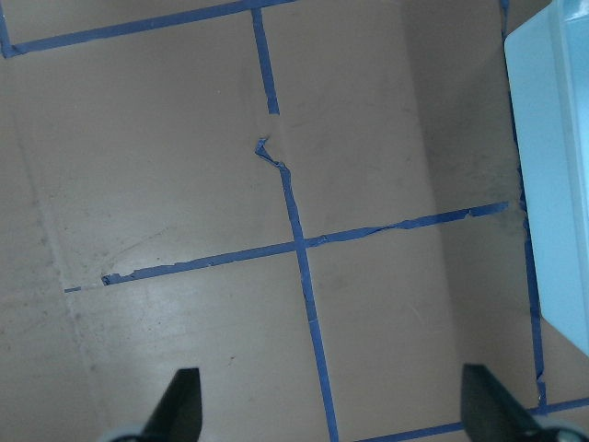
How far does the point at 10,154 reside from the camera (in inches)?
16.64

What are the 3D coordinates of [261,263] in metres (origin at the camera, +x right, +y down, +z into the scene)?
(-0.040, 0.048, 0.447)

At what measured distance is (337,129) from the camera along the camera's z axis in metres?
0.427

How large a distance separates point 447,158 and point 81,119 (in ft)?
1.210

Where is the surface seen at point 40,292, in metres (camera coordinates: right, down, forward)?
(-0.274, 0.078, 0.446)

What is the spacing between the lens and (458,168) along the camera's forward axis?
1.430 feet

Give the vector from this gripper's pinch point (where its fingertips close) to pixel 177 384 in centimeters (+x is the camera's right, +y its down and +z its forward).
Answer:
(-4.9, -0.8, -2.8)

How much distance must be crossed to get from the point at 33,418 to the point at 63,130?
1.049ft

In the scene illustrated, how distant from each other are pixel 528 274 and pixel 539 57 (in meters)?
0.224

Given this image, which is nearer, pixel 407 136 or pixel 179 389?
pixel 179 389

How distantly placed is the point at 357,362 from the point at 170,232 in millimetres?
245

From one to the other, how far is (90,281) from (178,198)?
0.129 meters

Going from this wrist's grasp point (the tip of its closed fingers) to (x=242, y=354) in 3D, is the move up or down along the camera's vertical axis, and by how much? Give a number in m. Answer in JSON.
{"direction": "down", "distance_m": 0.088}

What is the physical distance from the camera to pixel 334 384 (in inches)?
18.53

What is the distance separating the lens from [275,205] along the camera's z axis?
43.8 centimetres

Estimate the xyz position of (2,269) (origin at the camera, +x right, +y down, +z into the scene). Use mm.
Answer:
(-310, 53, 441)

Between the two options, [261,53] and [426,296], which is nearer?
[261,53]

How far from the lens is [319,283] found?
17.80 inches

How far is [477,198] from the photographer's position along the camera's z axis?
0.441 meters

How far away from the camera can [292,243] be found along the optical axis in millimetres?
445

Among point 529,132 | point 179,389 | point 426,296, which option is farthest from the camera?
point 426,296

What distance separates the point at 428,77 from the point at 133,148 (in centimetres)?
30.1

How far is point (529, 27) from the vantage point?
14.27 inches

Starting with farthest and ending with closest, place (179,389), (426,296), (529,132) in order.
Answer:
(426,296)
(529,132)
(179,389)

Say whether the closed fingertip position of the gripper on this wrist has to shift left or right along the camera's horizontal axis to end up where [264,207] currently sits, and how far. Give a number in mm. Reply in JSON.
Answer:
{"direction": "left", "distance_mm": 47}

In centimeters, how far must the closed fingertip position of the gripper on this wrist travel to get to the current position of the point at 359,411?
35.8

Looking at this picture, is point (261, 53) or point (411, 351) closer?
point (261, 53)
